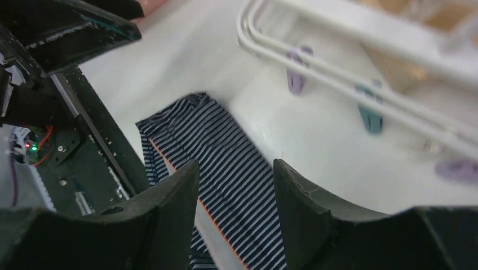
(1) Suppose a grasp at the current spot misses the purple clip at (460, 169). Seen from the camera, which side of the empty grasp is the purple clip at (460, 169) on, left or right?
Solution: Right
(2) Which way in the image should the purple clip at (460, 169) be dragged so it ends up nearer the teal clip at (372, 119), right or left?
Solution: Left
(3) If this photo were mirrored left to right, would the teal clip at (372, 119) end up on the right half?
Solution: No
